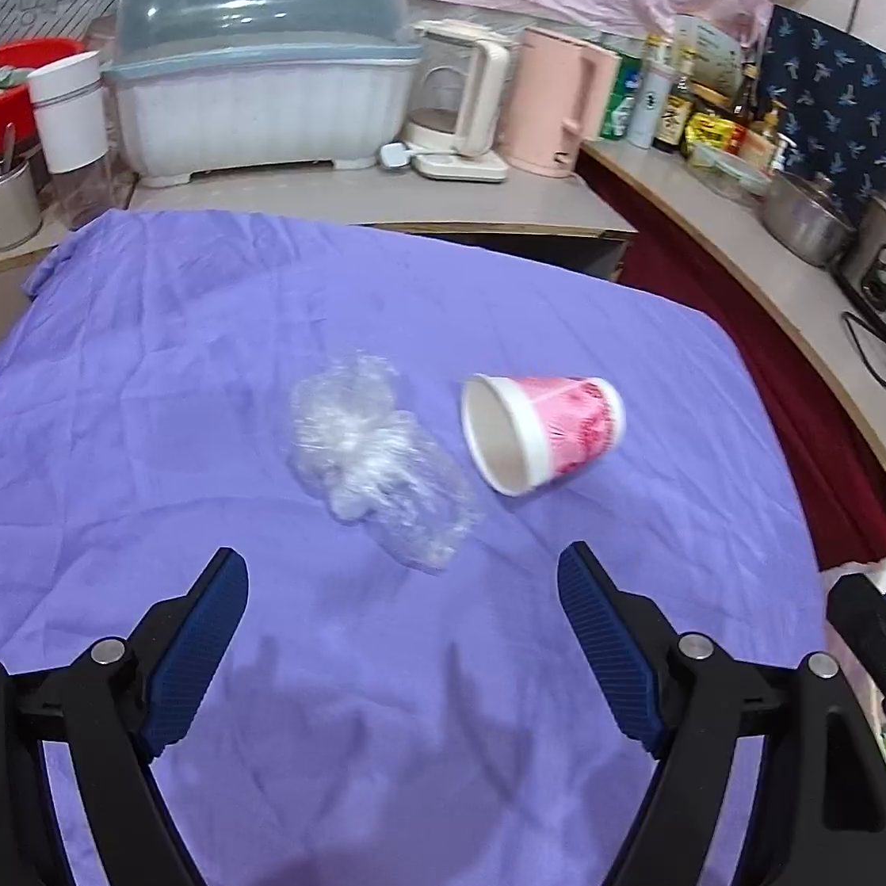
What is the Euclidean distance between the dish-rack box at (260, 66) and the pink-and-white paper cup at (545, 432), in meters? The dish-rack box at (260, 66) and the pink-and-white paper cup at (545, 432) sit about 0.495 meters from each other.
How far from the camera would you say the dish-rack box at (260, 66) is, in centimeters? Seen from the camera, the dish-rack box at (260, 66) lies at a depth of 42.6 centimeters.
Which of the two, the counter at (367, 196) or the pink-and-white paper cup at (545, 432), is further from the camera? Between the counter at (367, 196) and the pink-and-white paper cup at (545, 432), the greater distance from the camera belongs to the counter.
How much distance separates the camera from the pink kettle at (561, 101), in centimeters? Measured from the camera, the pink kettle at (561, 101) is 59.9 centimeters away.
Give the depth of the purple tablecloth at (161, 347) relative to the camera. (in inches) In camera coordinates, the purple tablecloth at (161, 347) has a depth of 12.2 inches.
